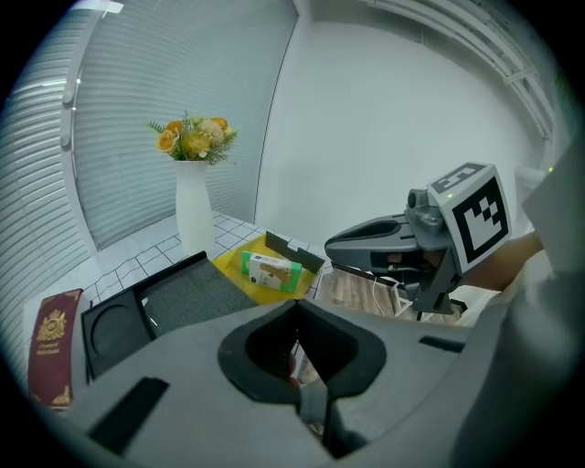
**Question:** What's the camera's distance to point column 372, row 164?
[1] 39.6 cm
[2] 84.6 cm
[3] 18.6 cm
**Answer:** [2] 84.6 cm

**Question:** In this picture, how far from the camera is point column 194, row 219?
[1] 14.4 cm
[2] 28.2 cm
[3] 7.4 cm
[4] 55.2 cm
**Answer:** [2] 28.2 cm

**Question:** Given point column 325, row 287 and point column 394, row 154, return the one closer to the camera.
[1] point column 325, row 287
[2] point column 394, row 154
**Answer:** [2] point column 394, row 154

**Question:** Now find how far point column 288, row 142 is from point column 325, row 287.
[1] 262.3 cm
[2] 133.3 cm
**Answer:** [2] 133.3 cm

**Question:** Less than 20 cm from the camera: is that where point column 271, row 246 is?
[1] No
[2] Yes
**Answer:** [1] No

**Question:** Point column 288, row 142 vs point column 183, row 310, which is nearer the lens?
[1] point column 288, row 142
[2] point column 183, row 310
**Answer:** [2] point column 183, row 310

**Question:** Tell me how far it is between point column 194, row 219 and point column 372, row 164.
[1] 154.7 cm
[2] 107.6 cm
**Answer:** [2] 107.6 cm

